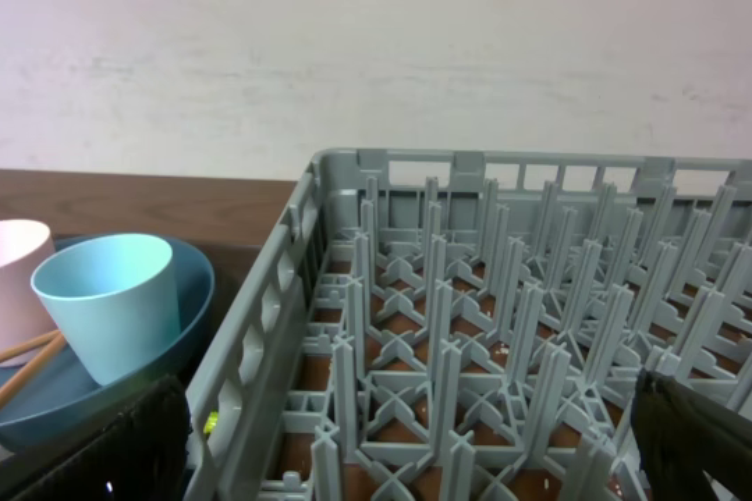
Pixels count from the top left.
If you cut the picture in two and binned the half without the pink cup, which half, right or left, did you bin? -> right
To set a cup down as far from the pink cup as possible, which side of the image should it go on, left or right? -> right
